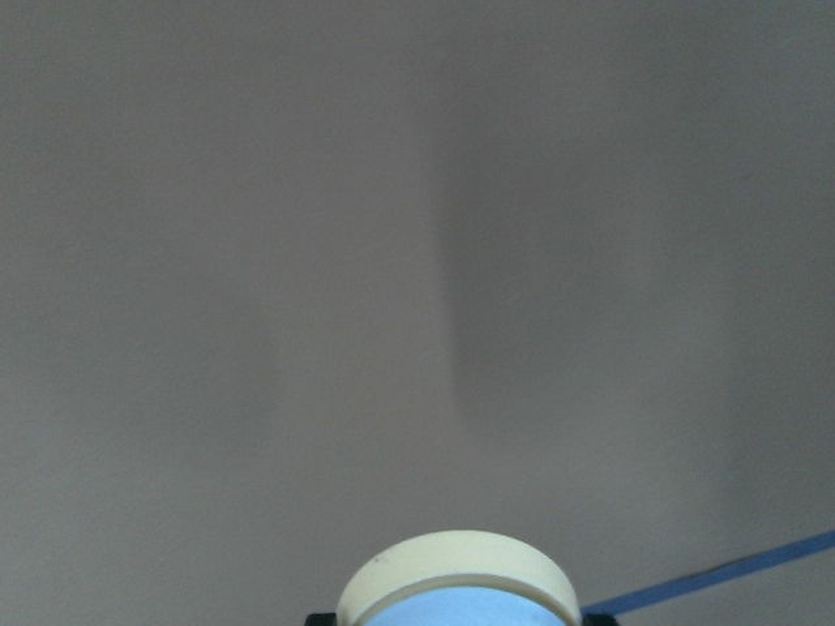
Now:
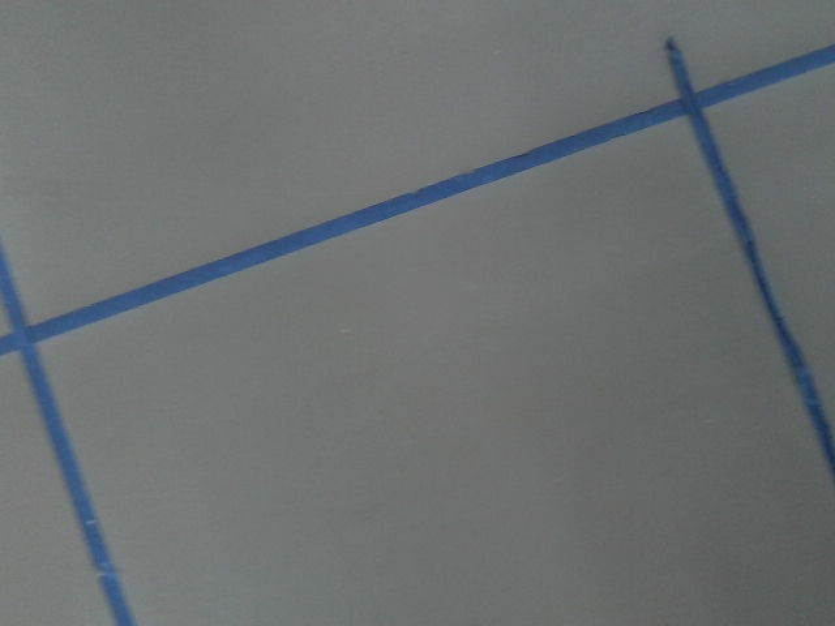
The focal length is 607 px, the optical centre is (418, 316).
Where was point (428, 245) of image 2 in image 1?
out of view
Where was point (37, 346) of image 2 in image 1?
out of view
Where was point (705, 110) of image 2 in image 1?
out of view
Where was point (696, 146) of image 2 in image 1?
out of view
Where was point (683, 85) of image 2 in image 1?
out of view
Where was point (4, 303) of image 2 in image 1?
out of view
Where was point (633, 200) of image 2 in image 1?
out of view
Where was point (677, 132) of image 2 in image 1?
out of view
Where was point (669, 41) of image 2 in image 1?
out of view
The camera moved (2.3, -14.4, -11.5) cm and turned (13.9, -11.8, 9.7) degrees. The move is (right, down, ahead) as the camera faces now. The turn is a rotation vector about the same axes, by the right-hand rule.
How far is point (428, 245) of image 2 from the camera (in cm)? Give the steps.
Match in image 1: out of view, so can't triangulate
Depth by eye ≈ 34.3 cm
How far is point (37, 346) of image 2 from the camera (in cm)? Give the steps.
Match in image 1: out of view, so can't triangulate
Depth by eye ≈ 34.0 cm
